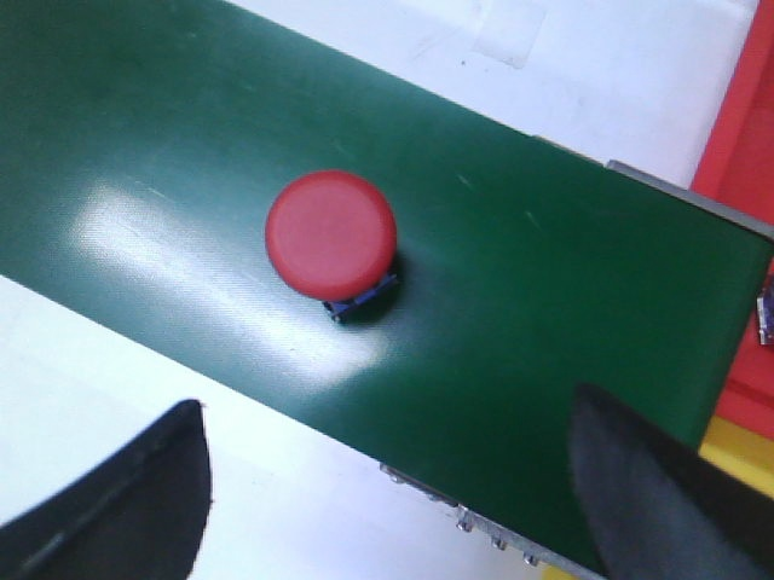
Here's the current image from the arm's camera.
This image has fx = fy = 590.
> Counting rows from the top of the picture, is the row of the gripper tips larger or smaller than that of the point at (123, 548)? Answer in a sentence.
The row number is smaller for the gripper tips.
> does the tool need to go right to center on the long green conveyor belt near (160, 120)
no
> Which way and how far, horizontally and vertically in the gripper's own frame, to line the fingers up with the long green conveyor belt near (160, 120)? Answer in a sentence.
To center the long green conveyor belt near (160, 120) on the tool axis, the gripper moves 3.8 in left and 1.7 in up.
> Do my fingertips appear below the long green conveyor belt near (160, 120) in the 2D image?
Yes.
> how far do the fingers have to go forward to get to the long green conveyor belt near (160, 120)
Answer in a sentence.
Projected onto the approach axis, the distance from the fingertips to the long green conveyor belt near (160, 120) comes to 6.5 in.
